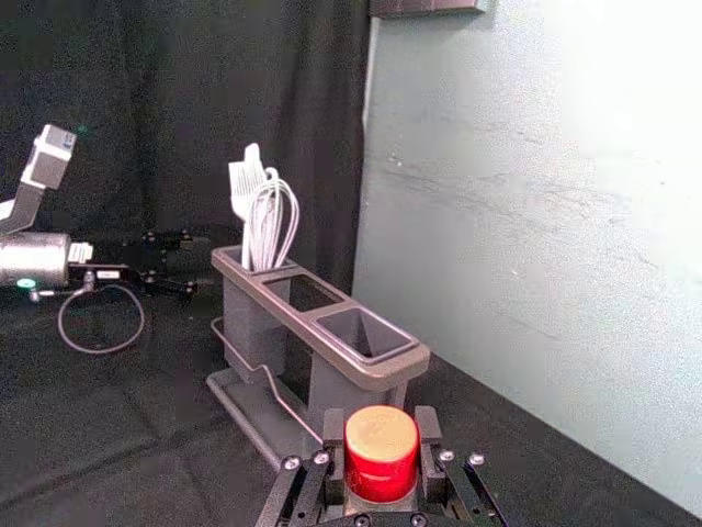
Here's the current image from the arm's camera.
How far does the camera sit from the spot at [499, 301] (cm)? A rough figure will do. The spot at [499, 301] sits about 83 cm away.
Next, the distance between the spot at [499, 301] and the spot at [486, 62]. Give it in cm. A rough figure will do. 44 cm or so.
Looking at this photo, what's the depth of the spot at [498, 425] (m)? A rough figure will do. Estimated at 0.47 m.
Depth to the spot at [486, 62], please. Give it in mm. It's 770 mm away.
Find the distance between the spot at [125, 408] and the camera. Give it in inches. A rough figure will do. Estimated at 17 in.
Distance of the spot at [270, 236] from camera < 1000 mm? Yes
